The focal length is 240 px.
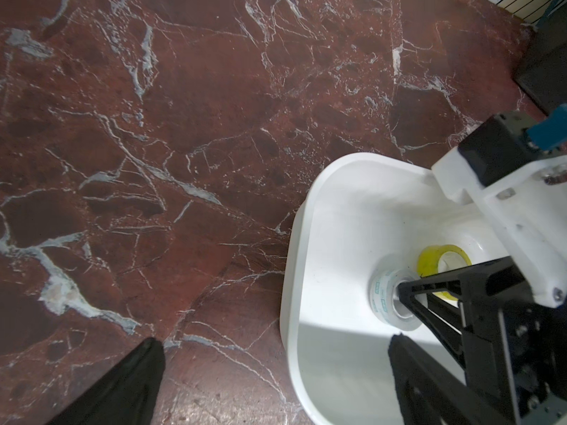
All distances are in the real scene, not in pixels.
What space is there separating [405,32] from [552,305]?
305 mm

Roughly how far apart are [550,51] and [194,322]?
18.80 inches

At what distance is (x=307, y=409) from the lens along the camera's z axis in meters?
0.130

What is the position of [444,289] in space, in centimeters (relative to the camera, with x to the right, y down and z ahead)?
(10.9, 4.9, 16.6)

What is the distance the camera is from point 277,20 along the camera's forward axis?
9.63 inches

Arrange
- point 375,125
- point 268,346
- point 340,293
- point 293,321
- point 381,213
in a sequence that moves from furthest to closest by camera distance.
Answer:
point 375,125
point 381,213
point 340,293
point 268,346
point 293,321

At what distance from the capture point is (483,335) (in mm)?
122

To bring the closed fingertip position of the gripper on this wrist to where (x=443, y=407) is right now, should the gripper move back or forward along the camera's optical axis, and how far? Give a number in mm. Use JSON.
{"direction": "back", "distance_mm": 27}

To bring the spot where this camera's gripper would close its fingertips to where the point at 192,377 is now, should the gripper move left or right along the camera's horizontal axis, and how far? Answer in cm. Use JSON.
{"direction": "left", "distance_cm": 6.3}

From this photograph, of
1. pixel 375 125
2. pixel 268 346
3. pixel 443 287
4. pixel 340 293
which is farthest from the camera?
pixel 375 125

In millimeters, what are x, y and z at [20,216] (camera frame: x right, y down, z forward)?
(-183, 3, 159)

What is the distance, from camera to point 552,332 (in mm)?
120

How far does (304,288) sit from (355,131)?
15.6 cm

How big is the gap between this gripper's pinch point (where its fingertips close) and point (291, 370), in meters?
0.047

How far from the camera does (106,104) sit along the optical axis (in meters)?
0.186

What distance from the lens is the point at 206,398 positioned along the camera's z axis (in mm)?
173

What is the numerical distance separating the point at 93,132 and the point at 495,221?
0.273 meters

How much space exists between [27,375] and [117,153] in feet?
0.489

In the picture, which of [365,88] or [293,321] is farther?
[365,88]

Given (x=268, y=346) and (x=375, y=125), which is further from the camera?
(x=375, y=125)

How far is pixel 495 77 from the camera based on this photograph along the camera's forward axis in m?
0.325

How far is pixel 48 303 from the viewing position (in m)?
0.156

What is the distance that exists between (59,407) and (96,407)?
14.7cm

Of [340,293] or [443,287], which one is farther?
[340,293]

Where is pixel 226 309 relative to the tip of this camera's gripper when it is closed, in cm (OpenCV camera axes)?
(-4.2, 2.1, 9.1)

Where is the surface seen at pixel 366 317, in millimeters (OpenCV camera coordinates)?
(73, 88, 215)

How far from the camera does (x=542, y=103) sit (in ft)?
1.083
